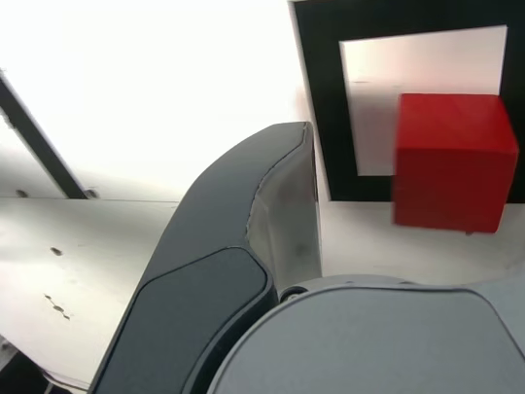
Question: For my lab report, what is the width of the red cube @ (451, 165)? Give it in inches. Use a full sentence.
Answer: The true width of the red cube @ (451, 165) is 1.6 inches.

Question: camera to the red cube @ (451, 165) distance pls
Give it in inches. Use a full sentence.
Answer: From where the picture was taken, the red cube @ (451, 165) is about 5.2 inches away.

